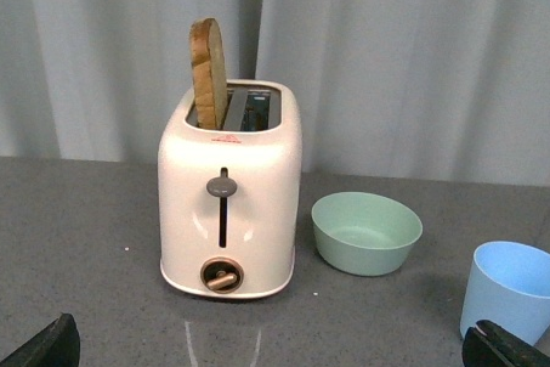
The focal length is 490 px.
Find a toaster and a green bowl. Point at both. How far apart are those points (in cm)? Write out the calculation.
Toaster: pixel (228, 180), depth ≈ 38.3 cm
Green bowl: pixel (366, 232), depth ≈ 58.1 cm
Difference across the image ≈ 17.1 cm
Depth difference = 58.1 - 38.3 = 19.8 cm
Distance = √(difference across the image² + depth difference²) = √(17.1² + 19.8²) = 26.2 cm
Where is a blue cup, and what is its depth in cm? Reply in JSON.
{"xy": [517, 269], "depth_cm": 43.6}
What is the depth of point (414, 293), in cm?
49.3
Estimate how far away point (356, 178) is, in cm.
73.6
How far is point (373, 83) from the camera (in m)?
0.654
